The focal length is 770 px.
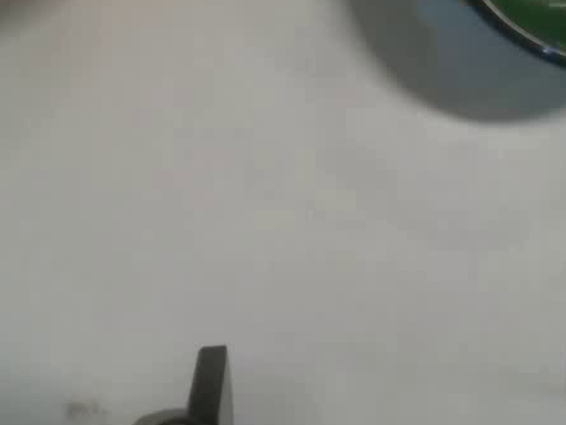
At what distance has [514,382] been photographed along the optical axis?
346 millimetres

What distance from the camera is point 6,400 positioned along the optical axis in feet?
1.029

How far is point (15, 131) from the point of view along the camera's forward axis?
0.309 m

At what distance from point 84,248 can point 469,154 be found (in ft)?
0.555

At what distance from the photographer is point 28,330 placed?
12.33 inches

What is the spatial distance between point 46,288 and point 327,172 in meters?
0.127

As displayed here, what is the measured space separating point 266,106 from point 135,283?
0.092 metres

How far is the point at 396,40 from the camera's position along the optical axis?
0.331 m

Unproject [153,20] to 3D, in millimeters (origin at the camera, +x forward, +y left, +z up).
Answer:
(315, 53, 78)

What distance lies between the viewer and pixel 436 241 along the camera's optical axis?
33.7cm

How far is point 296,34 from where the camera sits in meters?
0.324

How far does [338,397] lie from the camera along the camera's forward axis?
1.098 feet

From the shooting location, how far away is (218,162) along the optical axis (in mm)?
321

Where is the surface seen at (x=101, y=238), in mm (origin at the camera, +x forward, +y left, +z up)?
(316, 75, -11)

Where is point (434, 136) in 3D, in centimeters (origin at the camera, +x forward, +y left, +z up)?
(33.5, -6.5, 3.3)

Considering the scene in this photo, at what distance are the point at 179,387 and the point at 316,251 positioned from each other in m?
0.082

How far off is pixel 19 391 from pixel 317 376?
0.410 feet
